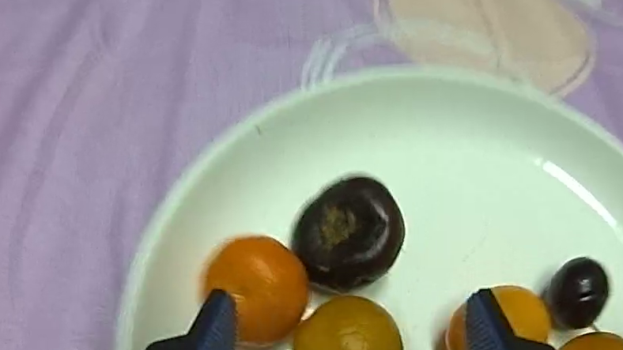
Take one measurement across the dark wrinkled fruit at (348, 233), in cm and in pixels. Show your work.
Actual span ≈ 3.8 cm
Edges: (325, 190), (374, 280)
Span in the image = √((374 - 325)² + (280 - 190)²) = 102 px
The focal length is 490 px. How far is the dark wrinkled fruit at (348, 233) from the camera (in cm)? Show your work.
Depth = focal length · actual span / span in the image = 490 · 3.8 / 102 = 18.3 cm
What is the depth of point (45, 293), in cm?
16.8
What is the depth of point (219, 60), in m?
0.257
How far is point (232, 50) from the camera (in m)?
0.263
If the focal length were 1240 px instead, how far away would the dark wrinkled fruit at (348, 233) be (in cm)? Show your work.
Depth = focal length · actual span / span in the image = 1240 · 3.8 / 102 = 46.2 cm
